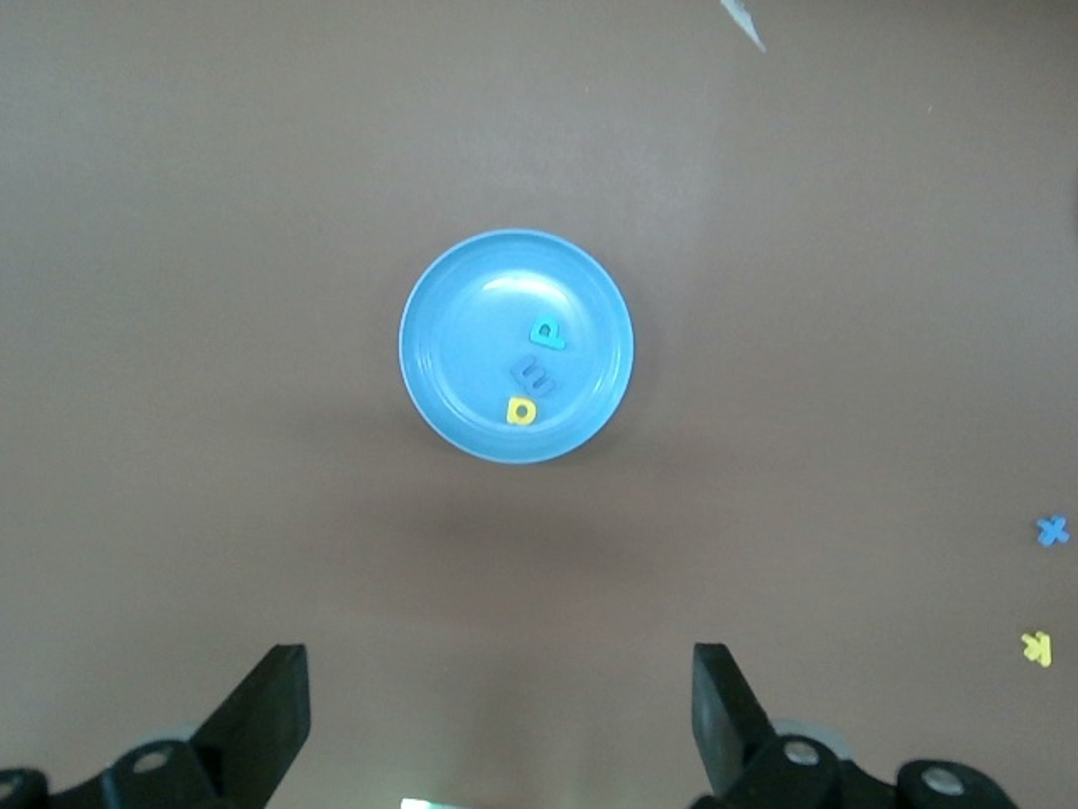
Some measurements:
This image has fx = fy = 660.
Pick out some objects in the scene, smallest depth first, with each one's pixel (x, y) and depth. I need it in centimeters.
1. blue plate: [516, 346], 56.7 cm
2. yellow letter: [521, 410], 57.5 cm

